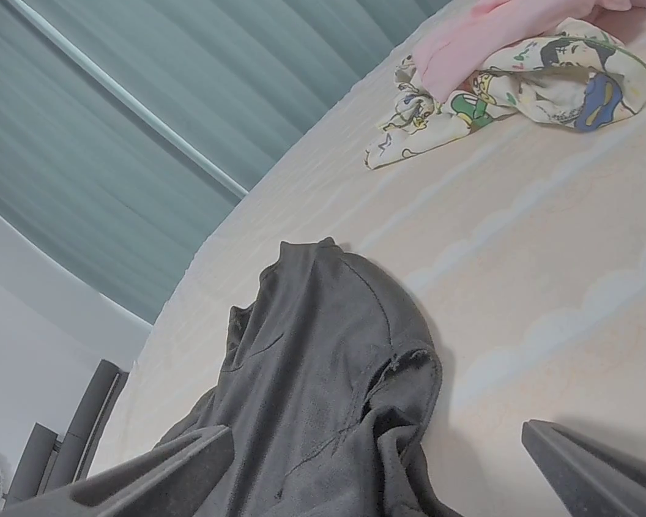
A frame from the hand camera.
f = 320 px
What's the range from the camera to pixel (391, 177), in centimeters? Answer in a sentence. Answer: In camera coordinates, pixel (391, 177) has a depth of 31.0cm.
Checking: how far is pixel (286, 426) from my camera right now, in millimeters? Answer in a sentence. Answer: The distance between the lens and pixel (286, 426) is 190mm.
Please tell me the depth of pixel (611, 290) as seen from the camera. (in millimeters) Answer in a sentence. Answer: Pixel (611, 290) lies at roughly 91mm from the camera.
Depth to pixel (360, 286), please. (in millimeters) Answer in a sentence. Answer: Pixel (360, 286) lies at roughly 206mm from the camera.
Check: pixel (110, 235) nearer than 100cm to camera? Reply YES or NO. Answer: NO
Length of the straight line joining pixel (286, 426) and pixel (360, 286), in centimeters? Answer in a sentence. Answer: Measured in 3D, the distance from pixel (286, 426) to pixel (360, 286) is 10.3cm.
